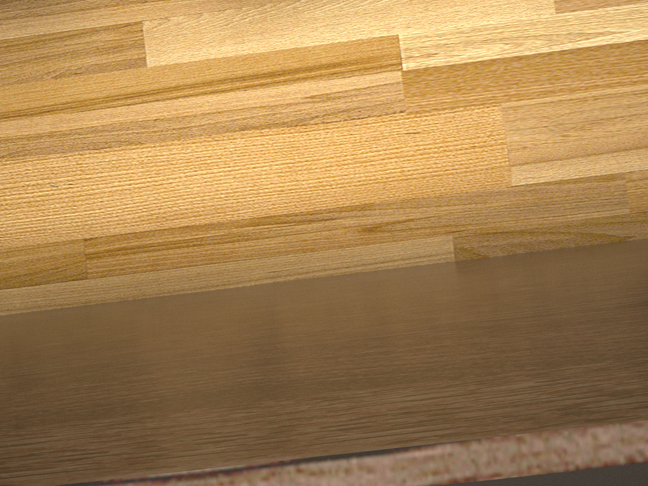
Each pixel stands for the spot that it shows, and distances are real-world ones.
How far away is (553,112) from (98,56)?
103 centimetres

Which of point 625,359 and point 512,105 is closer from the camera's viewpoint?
point 625,359

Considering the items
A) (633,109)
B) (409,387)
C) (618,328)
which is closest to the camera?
(409,387)

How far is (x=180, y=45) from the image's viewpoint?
1266mm

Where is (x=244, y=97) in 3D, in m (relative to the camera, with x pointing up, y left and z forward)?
(0.27, 0.18, 1.26)

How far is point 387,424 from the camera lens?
301 mm

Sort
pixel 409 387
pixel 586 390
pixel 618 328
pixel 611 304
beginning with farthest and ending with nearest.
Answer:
pixel 611 304
pixel 618 328
pixel 409 387
pixel 586 390

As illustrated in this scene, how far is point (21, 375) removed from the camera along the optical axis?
21.8 inches

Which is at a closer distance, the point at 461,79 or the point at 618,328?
the point at 618,328

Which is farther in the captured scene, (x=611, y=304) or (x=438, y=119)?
(x=438, y=119)

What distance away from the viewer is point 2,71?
4.19 feet

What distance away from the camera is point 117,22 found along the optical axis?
1.27 metres

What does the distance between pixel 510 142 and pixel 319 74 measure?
0.45 meters

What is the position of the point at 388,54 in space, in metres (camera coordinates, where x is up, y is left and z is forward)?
(0.37, -0.14, 1.25)

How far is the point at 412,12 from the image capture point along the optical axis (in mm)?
1253

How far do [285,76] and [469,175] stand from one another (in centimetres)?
47

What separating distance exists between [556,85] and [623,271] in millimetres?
612

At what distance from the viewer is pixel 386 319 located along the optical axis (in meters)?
0.62

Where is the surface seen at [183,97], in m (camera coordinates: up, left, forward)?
(0.27, 0.32, 1.27)

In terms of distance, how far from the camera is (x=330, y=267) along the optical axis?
1.25m

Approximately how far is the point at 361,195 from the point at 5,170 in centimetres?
81

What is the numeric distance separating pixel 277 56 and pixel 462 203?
529 millimetres

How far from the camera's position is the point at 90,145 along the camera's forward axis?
1.27 m
